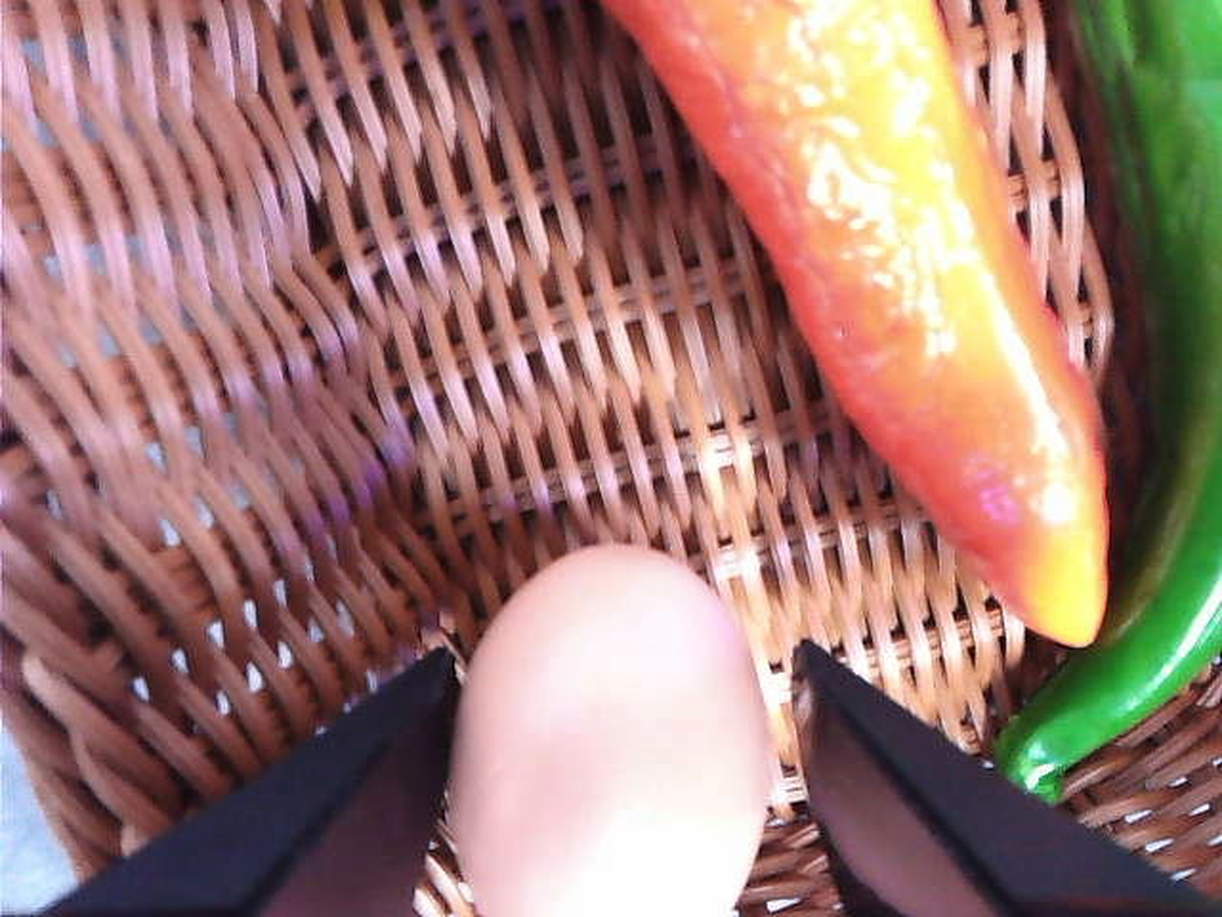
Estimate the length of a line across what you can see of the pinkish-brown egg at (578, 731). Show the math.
Actual size ≈ 3.9 cm
Edge pixels: (457, 731), (766, 731)
Size in pixels = 766 − 457 = 309 px
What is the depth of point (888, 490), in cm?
14.1
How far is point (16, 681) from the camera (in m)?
0.084
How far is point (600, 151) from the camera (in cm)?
12.6
